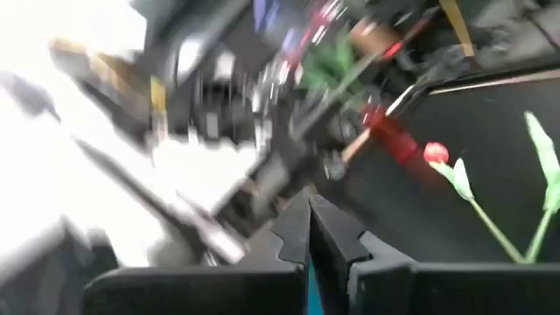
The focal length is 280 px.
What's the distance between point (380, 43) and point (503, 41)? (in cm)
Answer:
Roughly 123.6 cm.
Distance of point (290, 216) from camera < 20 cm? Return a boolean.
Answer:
True
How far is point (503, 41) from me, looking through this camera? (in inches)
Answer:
Roughly 101.4 in.
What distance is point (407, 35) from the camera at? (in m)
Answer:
Roughly 2.323 m.
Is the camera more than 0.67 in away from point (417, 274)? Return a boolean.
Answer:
True
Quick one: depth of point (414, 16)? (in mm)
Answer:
Roughly 2251 mm.
